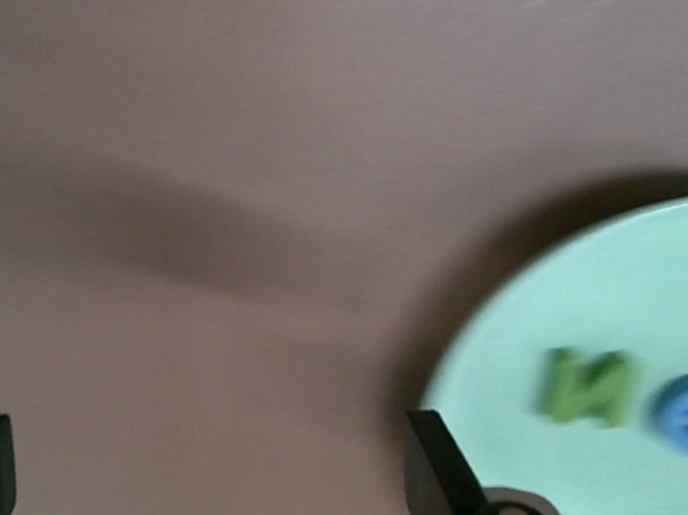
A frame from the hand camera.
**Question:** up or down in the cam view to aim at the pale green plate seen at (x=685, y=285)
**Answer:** In the picture, up.

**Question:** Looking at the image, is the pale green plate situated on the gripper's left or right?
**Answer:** For the pale green plate, it's right.

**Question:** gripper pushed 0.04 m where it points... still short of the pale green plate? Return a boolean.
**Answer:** True

